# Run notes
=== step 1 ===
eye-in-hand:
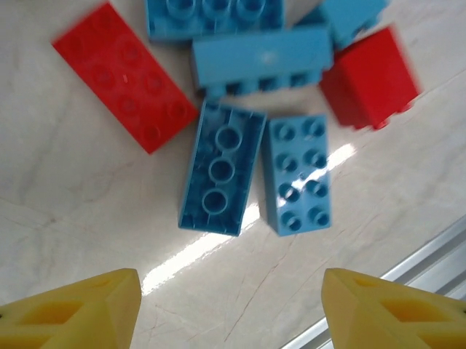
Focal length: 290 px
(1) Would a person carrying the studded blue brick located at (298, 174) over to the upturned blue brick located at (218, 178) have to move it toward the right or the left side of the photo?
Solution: left
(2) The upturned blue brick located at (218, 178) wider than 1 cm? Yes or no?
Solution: Yes.
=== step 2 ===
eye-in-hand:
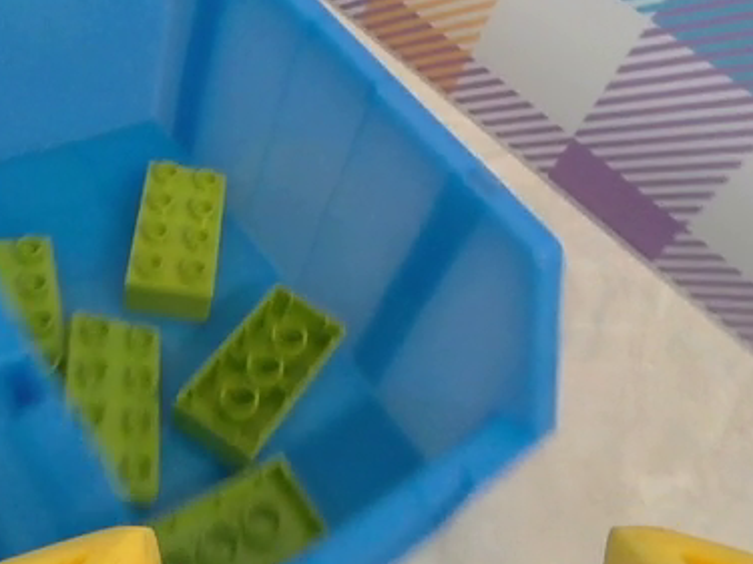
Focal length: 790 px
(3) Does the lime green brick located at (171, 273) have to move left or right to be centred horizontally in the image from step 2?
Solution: right
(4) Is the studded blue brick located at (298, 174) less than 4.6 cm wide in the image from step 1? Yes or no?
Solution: Yes.
